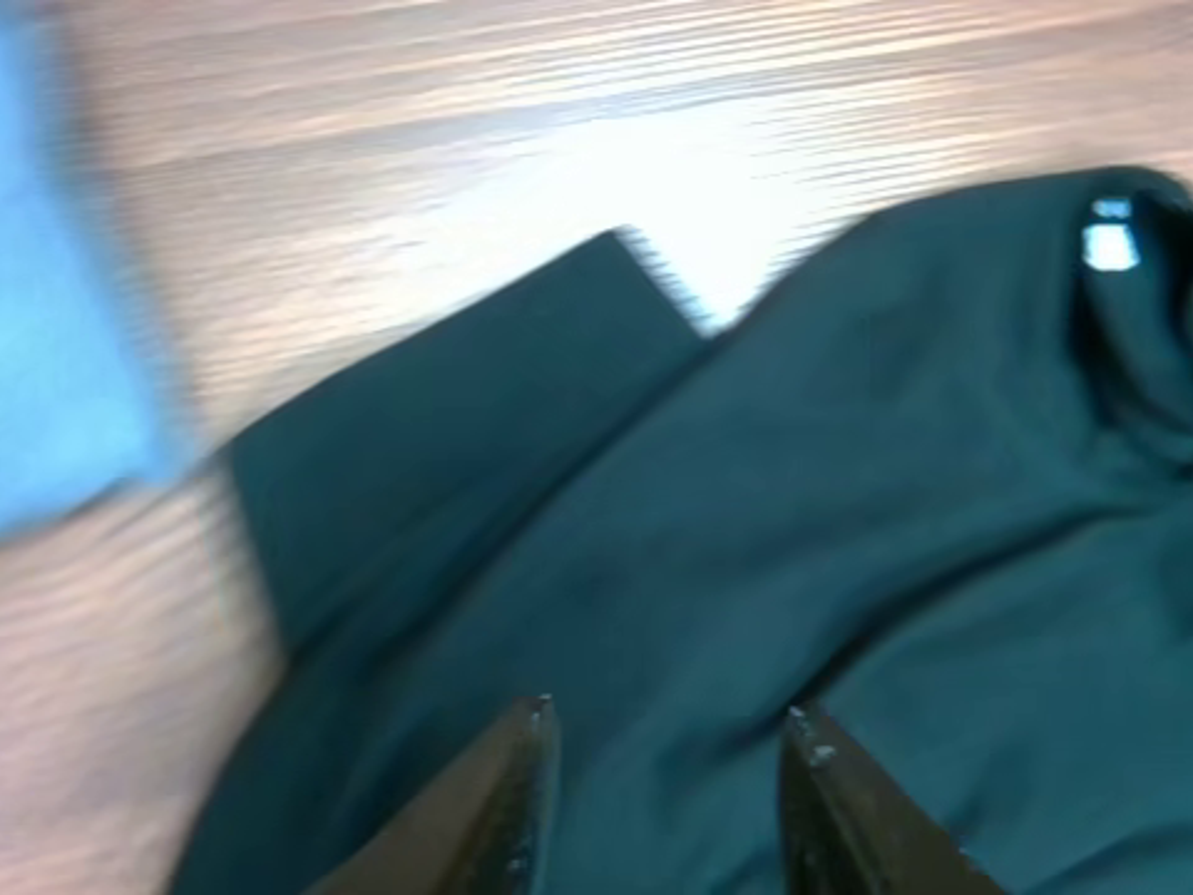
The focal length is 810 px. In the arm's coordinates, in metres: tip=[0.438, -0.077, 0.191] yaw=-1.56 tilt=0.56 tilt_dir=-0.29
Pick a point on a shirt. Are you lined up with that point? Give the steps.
Shirt: at (945, 498)
Going straight down, the gripper lands at: (568, 582)
Offset right in the picture ≈ 0.146 m
Offset up in the picture ≈ 0.031 m
Picture right, in the arm's axes = (cos(yaw), sin(yaw)) = (cos(-1.56), sin(-1.56)) = (0.011, -1.000)
Picture up, in the arm's axes = (-sin(yaw), cos(yaw)) = (1.000, 0.011)
Move = offset right × picture right + offset up × picture up = 0.146 × (0.011, -1.000) + 0.031 × (1.000, 0.011) = (0.033, -0.146) m
Target = tip + move = (0.438, -0.077) + (0.033, -0.146) = (0.471, -0.223) m
Distance to move = √(0.033² + (-0.146)²) = 0.150 m
Lined up (within 0.02 m)? 0.150 ≥ 0.02, so no
